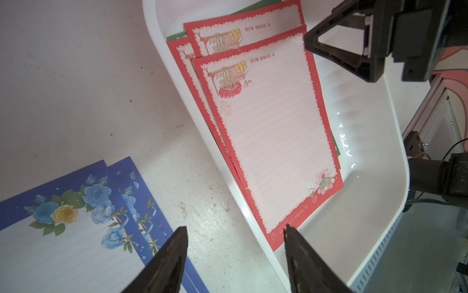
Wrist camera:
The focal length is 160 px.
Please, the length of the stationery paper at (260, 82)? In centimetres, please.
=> roughly 25.1 cm
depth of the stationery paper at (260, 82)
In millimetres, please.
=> roughly 219 mm
